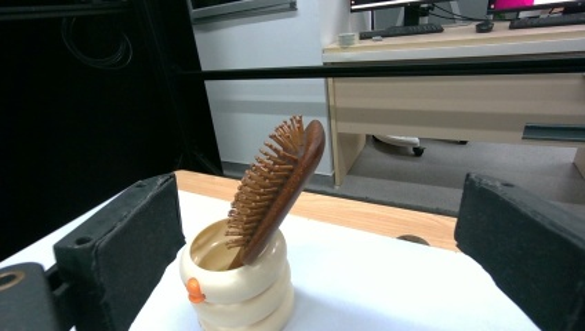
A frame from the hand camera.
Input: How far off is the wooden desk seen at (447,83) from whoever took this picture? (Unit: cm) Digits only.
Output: 119.7
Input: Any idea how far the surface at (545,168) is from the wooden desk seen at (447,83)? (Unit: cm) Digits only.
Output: 86.8
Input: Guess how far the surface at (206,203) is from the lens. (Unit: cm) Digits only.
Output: 53.5
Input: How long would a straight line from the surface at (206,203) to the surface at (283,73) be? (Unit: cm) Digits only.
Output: 74.9
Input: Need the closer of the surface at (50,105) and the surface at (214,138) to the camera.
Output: surface at (50,105)
